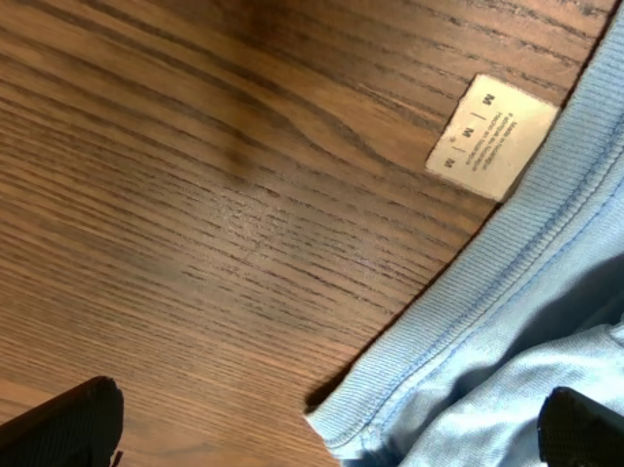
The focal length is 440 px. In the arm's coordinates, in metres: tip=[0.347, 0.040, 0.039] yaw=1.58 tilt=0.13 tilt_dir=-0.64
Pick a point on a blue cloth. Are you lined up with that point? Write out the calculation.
Blue cloth: pixel (600, 298)
Spot straight below the gripper: (343, 274)
Error right in the picture ≈ 0.078 m
Error up in the picture ≈ -0.005 m
Picture right, in the arm's axes = (cos(yaw), sin(yaw)) = (cos(1.58), sin(1.58)) = (-0.009, 1.000)
Picture up, in the arm's axes = (-sin(yaw), cos(yaw)) = (-1.000, -0.009)
Move = error right × picture right + error up × picture up = 0.078 × (-0.009, 1.000) + (-0.005) × (-1.000, -0.009) = (0.004, 0.078) m
New position = tip + move = (0.347, 0.040) + (0.004, 0.078) = (0.351, 0.118) m
Distance to move = √(0.004² + 0.078²) = 0.078 m
Lined up (within 0.02 m)? 0.078 ≥ 0.02, so no
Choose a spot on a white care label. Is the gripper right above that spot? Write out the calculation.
White care label: pixel (500, 124)
Spot straight below the gripper: (343, 274)
Error right in the picture ≈ 0.037 m
Error up in the picture ≈ 0.048 m
Picture right, in the arm's axes = (cos(yaw), sin(yaw)) = (cos(1.58), sin(1.58)) = (-0.009, 1.000)
Picture up, in the arm's axes = (-sin(yaw), cos(yaw)) = (-1.000, -0.009)
Move = error right × picture right + error up × picture up = 0.037 × (-0.009, 1.000) + 0.048 × (-1.000, -0.009) = (-0.048, 0.037) m
New position = tip + move = (0.347, 0.040) + (-0.048, 0.037) = (0.299, 0.077) m
Distance to move = √((-0.048)² + 0.037²) = 0.061 m
Lined up (within 0.02 m)? 0.061 ≥ 0.02, so no
